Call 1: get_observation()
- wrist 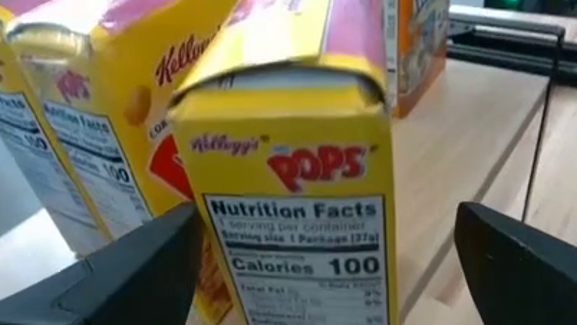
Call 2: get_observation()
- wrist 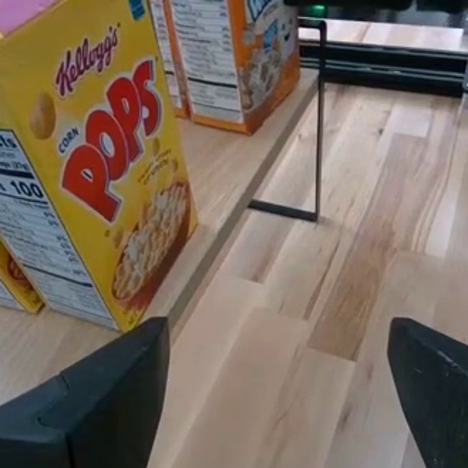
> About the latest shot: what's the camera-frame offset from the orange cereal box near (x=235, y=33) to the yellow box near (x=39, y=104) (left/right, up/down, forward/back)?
left: 0.051 m / down: 0.071 m / back: 0.106 m
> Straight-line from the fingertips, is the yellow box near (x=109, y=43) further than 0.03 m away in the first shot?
yes
